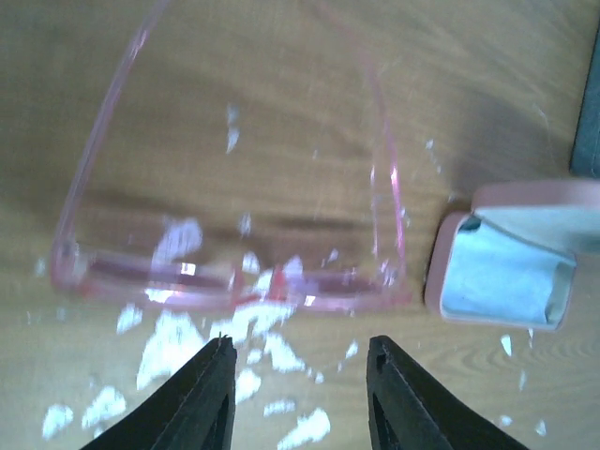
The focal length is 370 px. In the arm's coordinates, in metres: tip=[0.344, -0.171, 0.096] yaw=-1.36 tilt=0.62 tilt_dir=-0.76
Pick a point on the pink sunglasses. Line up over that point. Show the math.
Pink sunglasses: pixel (328, 303)
Spot straight below the gripper: (208, 288)
Error right in the picture ≈ 0.066 m
Error up in the picture ≈ -0.018 m
Picture right, in the arm's axes = (cos(yaw), sin(yaw)) = (cos(-1.36), sin(-1.36)) = (0.209, -0.978)
Picture up, in the arm's axes = (-sin(yaw), cos(yaw)) = (0.978, 0.209)
Move = error right × picture right + error up × picture up = 0.066 × (0.209, -0.978) + (-0.018) × (0.978, 0.209) = (-0.004, -0.068) m
Target = tip + move = (0.344, -0.171) + (-0.004, -0.068) = (0.340, -0.239) m
Length of the move = √((-0.004)² + (-0.068)²) = 0.068 m
Lined up before the move (within 0.02 m)? 0.068 ≥ 0.02, so no
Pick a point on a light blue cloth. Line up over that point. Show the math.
Light blue cloth: pixel (506, 277)
Spot straight below the gripper: (208, 288)
Error right in the picture ≈ 0.223 m
Error up in the picture ≈ -0.024 m (measured parallel to the ground, though from here the point appears above the landing spot)
Picture right, in the arm's axes = (cos(yaw), sin(yaw)) = (cos(-1.36), sin(-1.36)) = (0.209, -0.978)
Picture up, in the arm's axes = (-sin(yaw), cos(yaw)) = (0.978, 0.209)
Move = error right × picture right + error up × picture up = 0.223 × (0.209, -0.978) + (-0.024) × (0.978, 0.209) = (0.023, -0.223) m
Target = tip + move = (0.344, -0.171) + (0.023, -0.223) = (0.367, -0.394) m
Length of the move = √(0.023² + (-0.223)²) = 0.224 m
Lined up before the move (within 0.02 m)? 0.224 ≥ 0.02, so no
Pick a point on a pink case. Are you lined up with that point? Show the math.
Pink case: pixel (438, 282)
Spot straight below the gripper: (208, 288)
Error right in the picture ≈ 0.140 m
Error up in the picture ≈ -0.015 m
Picture right, in the arm's axes = (cos(yaw), sin(yaw)) = (cos(-1.36), sin(-1.36)) = (0.209, -0.978)
Picture up, in the arm's axes = (-sin(yaw), cos(yaw)) = (0.978, 0.209)
Move = error right × picture right + error up × picture up = 0.140 × (0.209, -0.978) + (-0.015) × (0.978, 0.209) = (0.015, -0.140) m
Target = tip + move = (0.344, -0.171) + (0.015, -0.140) = (0.359, -0.311) m
Length of the move = √(0.015² + (-0.140)²) = 0.141 m
Lined up (within 0.02 m)? 0.141 ≥ 0.02, so no
